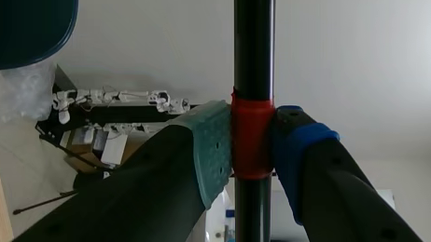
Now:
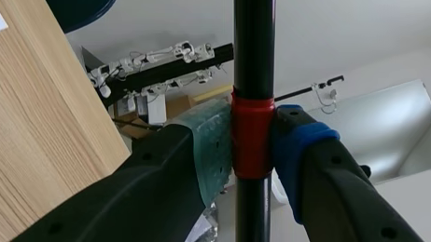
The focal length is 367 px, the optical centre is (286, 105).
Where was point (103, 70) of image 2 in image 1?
[70, 95]
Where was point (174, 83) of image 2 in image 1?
[141, 127]
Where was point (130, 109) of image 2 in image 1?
[85, 140]
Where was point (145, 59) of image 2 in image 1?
[116, 96]
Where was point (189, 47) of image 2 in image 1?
[166, 98]
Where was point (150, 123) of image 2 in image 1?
[102, 161]
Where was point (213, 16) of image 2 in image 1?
[199, 73]
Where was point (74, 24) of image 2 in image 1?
out of view
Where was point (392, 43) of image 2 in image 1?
[372, 146]
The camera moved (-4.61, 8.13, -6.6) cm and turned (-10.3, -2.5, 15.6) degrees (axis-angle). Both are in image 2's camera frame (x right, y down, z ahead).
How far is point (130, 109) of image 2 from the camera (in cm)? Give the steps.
In image 1: (85, 140)
Lens distortion: small
With the camera's turn undone = (85, 140) rotated by (10.3, 2.5, -15.6) degrees = (115, 123)
Parallax in x = 115 - 130 = -15 px
Pixels from centre = 115 - 286 = -171 px
Depth = (focal length * move right - pixels from centre * move ahead) / parallax = (367 * (-4.61) - (-171) * (-6.6)) / (-15) = (-1691.87 - 1128.6) / (-15) = -2820.47 / (-15) = 188.0 cm
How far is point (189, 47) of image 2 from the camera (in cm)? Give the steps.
In image 1: (166, 98)
Lens distortion: small
With the camera's turn undone = (166, 98) rotated by (10.3, 2.5, -15.6) degrees = (176, 63)
Parallax in y = 63 - 47 = 16 px
Pixels from centre = 63 - 105 = -42 px
Depth = (focal length * move down - pixels from centre * move ahead) / parallax = (367 * 8.13 - (-42) * (-6.6)) / 16 = (2983.71 - 277.2) / 16 = 2706.51 / 16 = 169.2 cm
